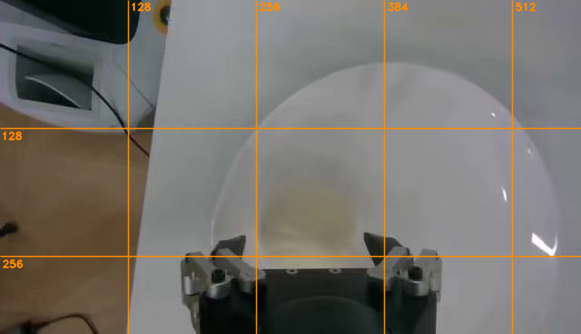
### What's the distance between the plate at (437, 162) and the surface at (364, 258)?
Around 0.11 metres.

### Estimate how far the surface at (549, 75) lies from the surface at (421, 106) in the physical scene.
Around 0.15 metres.

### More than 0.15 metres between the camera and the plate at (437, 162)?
Yes

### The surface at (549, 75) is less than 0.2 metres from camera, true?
No

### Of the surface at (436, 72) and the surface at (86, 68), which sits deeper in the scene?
The surface at (86, 68) is the more distant one.

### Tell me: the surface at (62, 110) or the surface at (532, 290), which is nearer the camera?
The surface at (532, 290) is closer to the camera.

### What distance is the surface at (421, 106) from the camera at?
The depth is 0.26 metres.

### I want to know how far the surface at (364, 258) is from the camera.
Looks like 0.27 metres.

